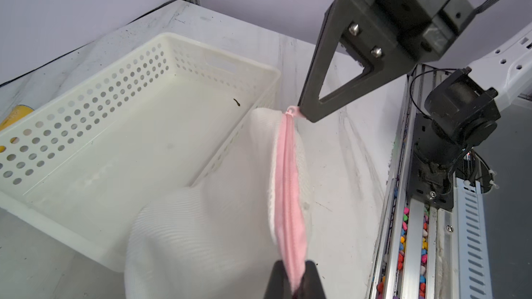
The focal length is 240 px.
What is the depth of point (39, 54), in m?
0.488
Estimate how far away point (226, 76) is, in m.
0.480
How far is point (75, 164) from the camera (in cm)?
36.5
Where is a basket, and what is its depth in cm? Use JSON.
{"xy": [133, 136], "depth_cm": 41.1}
